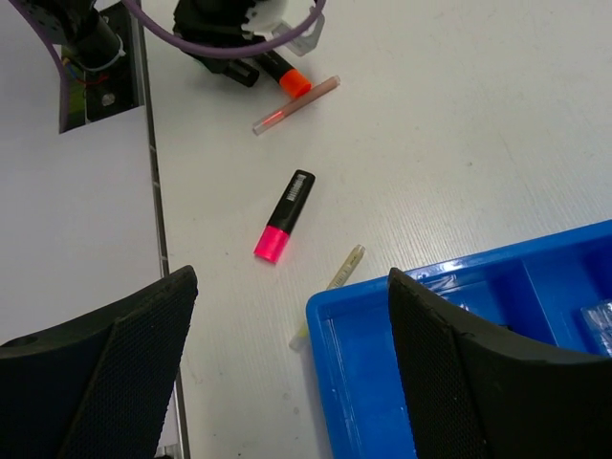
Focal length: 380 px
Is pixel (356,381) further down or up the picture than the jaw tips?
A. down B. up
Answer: A.
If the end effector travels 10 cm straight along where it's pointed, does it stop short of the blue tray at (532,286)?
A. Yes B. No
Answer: B.
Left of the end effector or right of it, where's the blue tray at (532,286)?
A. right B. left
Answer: A.
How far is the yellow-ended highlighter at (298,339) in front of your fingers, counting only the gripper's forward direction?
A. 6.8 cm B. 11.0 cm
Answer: A.
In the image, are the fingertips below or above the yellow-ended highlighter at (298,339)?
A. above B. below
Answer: A.
